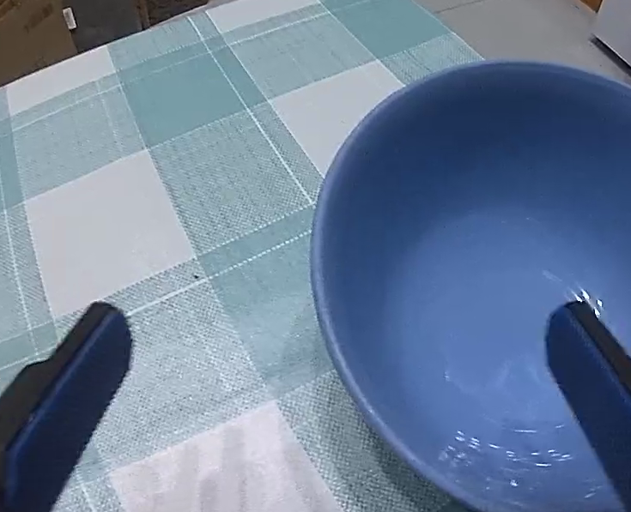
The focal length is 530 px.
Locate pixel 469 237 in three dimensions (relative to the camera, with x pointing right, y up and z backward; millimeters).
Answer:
(66, 7, -222)

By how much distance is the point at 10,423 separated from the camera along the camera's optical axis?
71 millimetres

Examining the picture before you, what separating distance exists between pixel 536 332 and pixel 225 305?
0.444 ft

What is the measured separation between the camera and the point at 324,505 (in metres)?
0.188

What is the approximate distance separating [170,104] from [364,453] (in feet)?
0.708

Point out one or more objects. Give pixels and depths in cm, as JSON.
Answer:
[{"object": "big blue bowl", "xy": [516, 273], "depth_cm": 22.2}, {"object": "checked tablecloth", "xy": [18, 205], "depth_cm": 25.4}]

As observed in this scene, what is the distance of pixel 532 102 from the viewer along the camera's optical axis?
0.193 metres

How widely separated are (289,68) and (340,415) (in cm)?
20.5

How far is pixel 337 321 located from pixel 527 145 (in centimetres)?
12.3

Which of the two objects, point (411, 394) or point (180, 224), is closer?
point (411, 394)

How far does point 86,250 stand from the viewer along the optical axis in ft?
0.796

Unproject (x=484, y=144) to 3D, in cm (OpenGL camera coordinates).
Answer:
(6.9, 4.4, -20.4)

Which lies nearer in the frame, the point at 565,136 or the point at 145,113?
the point at 565,136

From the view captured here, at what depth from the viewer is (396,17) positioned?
330 mm

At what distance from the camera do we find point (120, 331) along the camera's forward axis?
0.104 meters

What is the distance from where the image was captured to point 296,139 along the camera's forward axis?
0.277 metres

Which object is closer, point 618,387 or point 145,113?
point 618,387

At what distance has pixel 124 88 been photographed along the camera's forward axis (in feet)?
0.975
